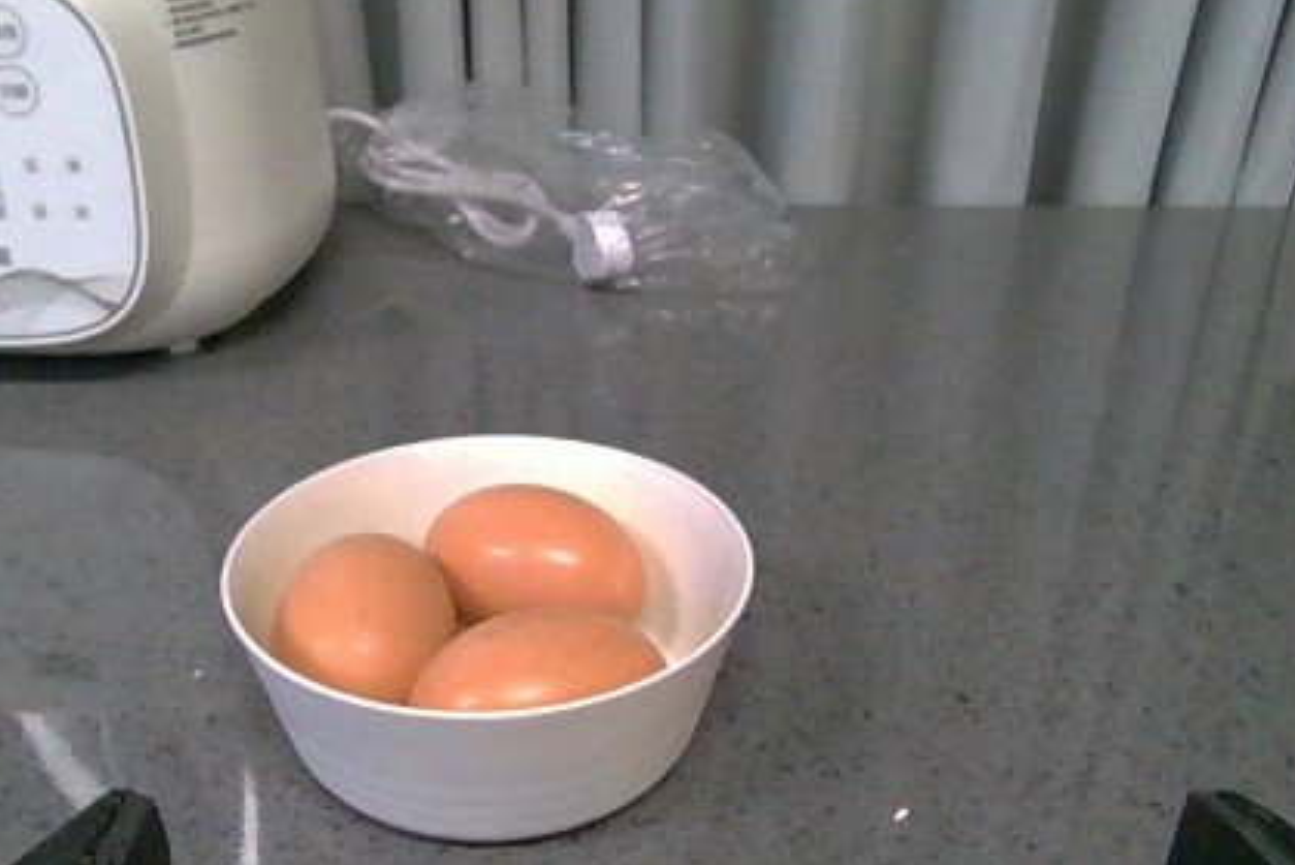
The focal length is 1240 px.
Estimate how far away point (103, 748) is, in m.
0.290
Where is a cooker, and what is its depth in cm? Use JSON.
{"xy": [17, 100], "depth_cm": 41.2}
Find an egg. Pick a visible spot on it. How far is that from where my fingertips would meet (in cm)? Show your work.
Where the fingertips would meet: at (642, 825), depth ≈ 10.0 cm
Egg: at (540, 553), depth ≈ 29.1 cm
Forward = object depth - fingertip depth = 29.1 - 10.0 = 19.1 cm
Right of the fingertips ≈ -0.9 cm
Down from the fingertips ≈ -2.1 cm
Distance = √(forward² + right² + down²) = √(19.1² + (-0.9)² + (-2.1)²) = 19.2 cm
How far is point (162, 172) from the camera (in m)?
0.433
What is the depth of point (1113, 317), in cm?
53.1
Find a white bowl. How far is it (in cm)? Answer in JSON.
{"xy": [481, 751], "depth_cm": 23.3}
